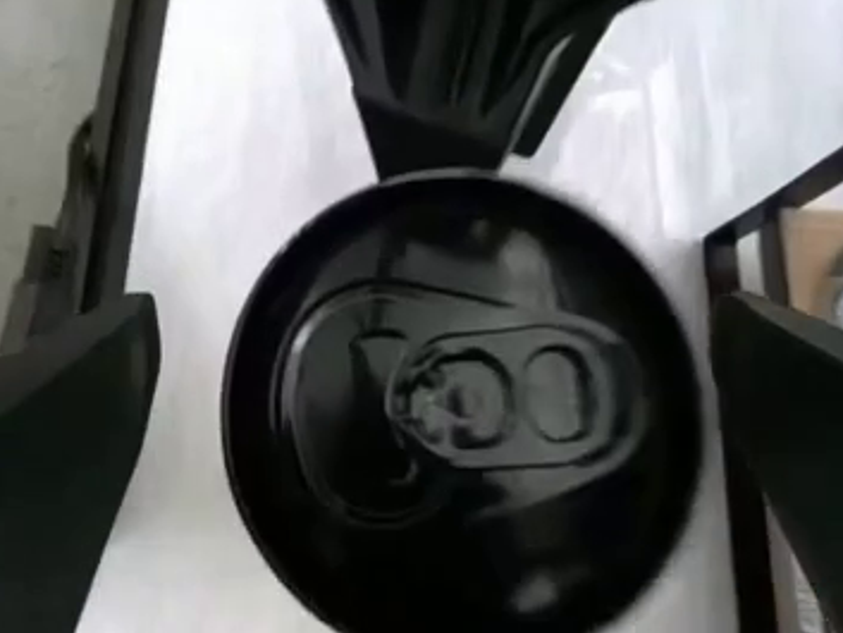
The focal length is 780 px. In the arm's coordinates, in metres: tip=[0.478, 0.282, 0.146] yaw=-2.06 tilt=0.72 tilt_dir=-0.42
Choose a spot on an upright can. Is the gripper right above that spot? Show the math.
Upright can: at (466, 388)
Going straight down, the gripper lands at: (438, 342)
Gap right in the picture ≈ 0.002 m
Gap up in the picture ≈ -0.009 m
Picture right, in the arm's axes = (cos(yaw), sin(yaw)) = (cos(-2.06), sin(-2.06)) = (-0.470, -0.883)
Picture up, in the arm's axes = (-sin(yaw), cos(yaw)) = (0.883, -0.470)
Move = gap right × picture right + gap up × picture up = 0.002 × (-0.470, -0.883) + (-0.009) × (0.883, -0.470) = (-0.009, 0.002) m
Goal = tip + move = (0.478, 0.282) + (-0.009, 0.002) = (0.469, 0.284) m
Distance to move = √((-0.009)² + 0.002²) = 0.009 m
Lined up (within 0.02 m)? 0.009 < 0.02, so yes
